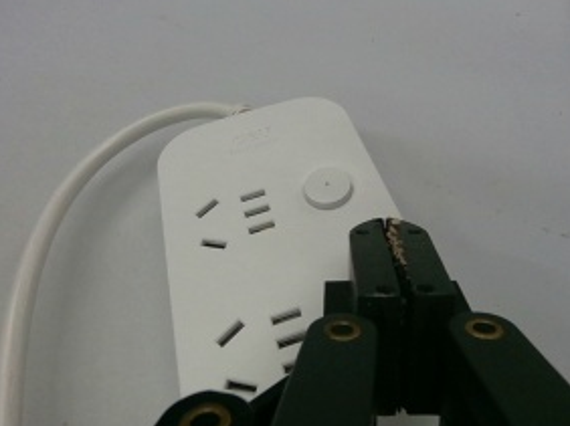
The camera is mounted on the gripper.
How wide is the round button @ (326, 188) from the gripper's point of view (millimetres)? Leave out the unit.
14
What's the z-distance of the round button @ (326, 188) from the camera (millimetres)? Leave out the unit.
131
